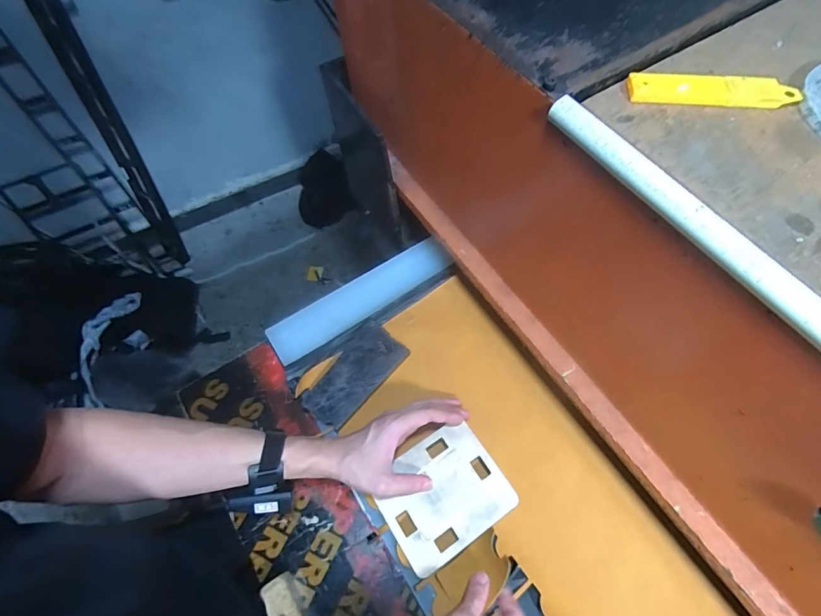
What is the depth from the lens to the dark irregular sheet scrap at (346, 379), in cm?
58.2
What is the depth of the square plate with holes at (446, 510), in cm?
50.2
